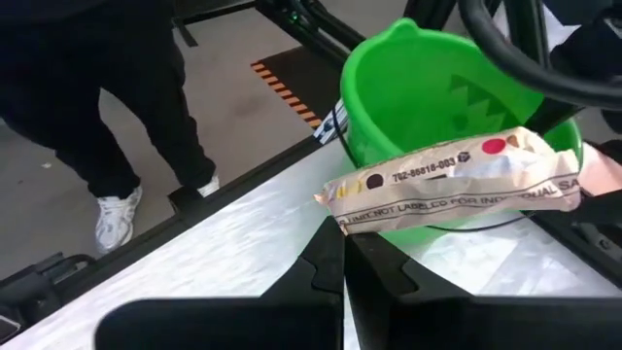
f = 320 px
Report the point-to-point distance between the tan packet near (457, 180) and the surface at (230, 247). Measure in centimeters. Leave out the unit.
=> 22.5
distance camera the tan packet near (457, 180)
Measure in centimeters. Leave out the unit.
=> 8.5
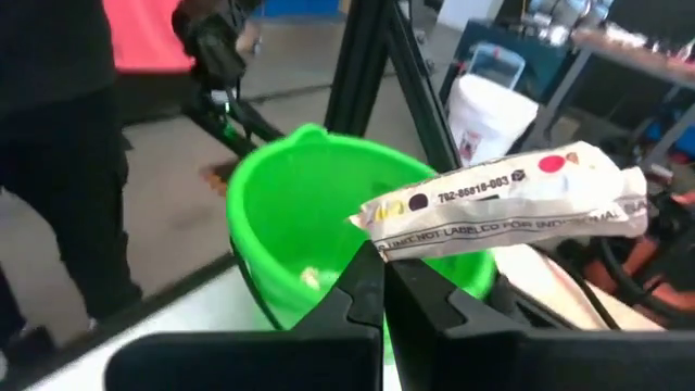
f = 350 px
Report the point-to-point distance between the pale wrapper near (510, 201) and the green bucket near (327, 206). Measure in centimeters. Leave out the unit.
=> 22.2
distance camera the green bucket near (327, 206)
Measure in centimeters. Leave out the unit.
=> 29.9
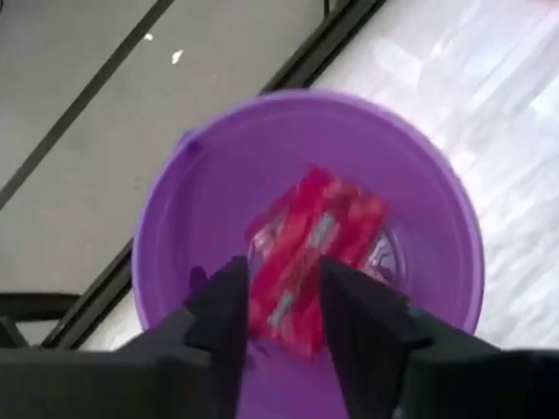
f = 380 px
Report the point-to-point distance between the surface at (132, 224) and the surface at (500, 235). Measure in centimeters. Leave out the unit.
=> 121.7
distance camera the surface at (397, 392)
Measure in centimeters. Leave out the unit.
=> 6.3
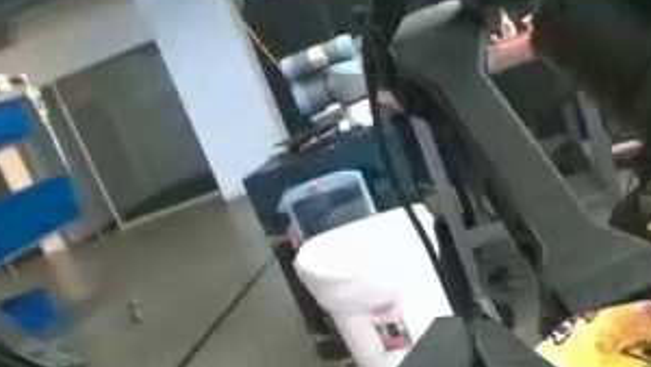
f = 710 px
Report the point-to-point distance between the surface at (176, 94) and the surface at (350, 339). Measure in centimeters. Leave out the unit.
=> 328.5
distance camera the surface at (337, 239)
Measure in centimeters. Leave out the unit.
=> 223.0
